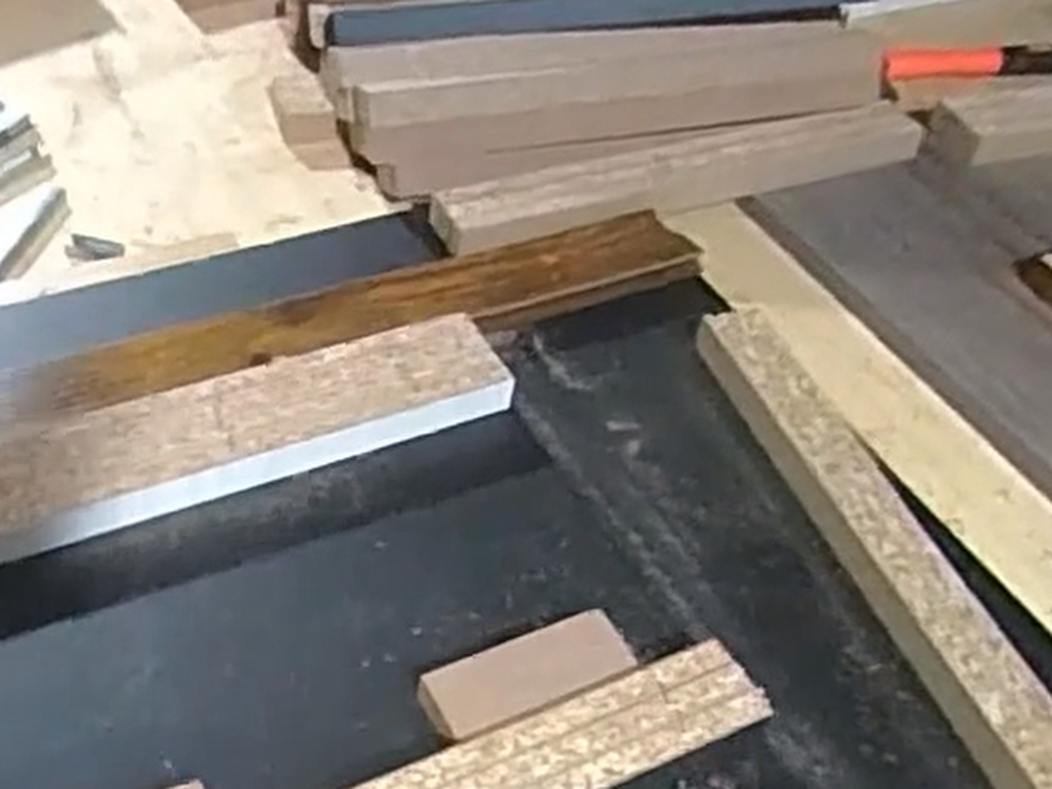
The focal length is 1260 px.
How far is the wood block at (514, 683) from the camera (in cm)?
47.8
